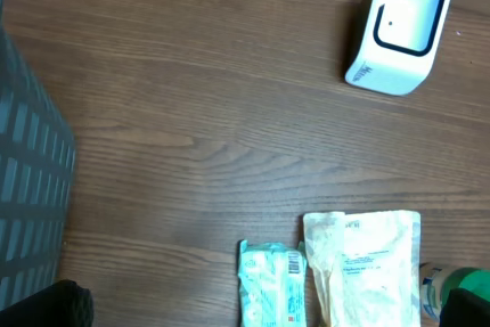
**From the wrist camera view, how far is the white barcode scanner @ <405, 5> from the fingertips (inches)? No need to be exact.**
17 inches

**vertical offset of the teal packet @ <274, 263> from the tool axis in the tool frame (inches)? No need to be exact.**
down 8 inches

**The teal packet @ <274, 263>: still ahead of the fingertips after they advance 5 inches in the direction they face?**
yes

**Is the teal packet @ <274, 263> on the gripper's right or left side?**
right

